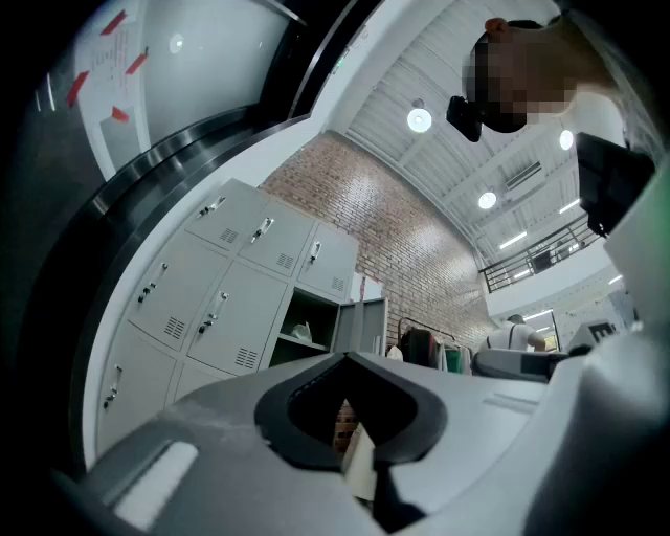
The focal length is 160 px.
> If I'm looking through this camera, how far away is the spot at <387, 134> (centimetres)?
247.9 centimetres
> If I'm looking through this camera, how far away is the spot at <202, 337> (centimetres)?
41.5 centimetres
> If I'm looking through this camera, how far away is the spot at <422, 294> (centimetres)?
182.2 centimetres
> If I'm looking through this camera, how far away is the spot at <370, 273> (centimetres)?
150.2 centimetres
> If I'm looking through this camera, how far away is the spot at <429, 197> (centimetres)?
317.0 centimetres
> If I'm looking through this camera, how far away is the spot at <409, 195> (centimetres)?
278.9 centimetres
